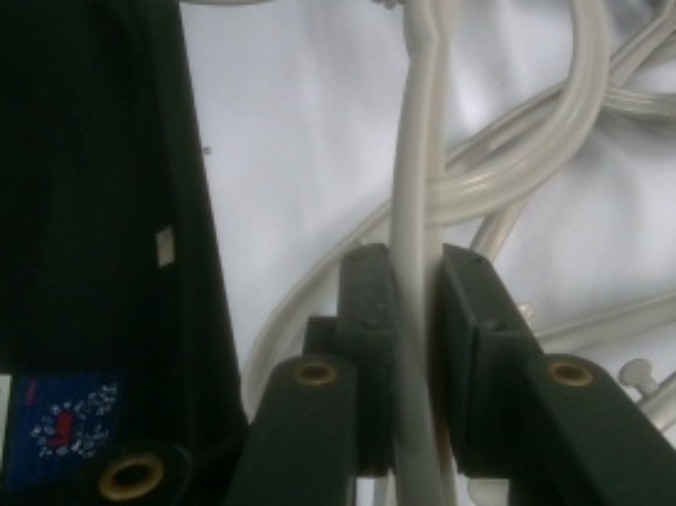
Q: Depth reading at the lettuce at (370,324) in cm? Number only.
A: Not in view.
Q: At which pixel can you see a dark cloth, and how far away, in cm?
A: (11,202), 23.7 cm
